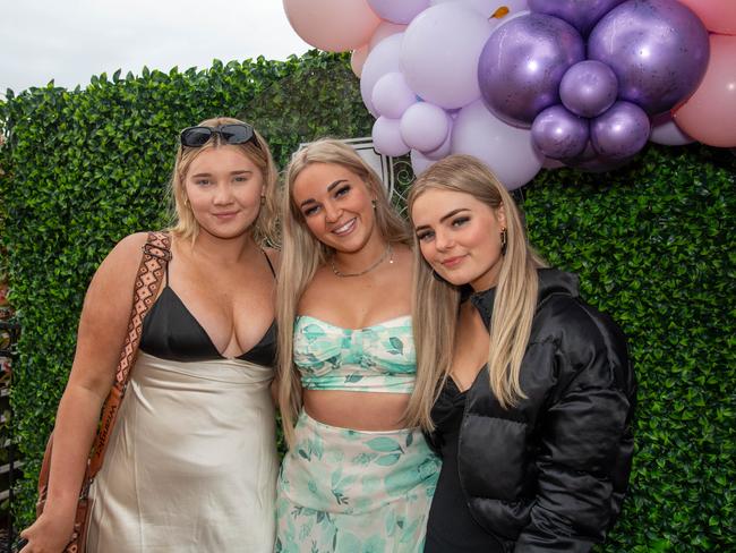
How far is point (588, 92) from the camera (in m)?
1.68
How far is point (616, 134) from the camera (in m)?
1.73
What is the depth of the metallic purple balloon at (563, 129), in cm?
177.8
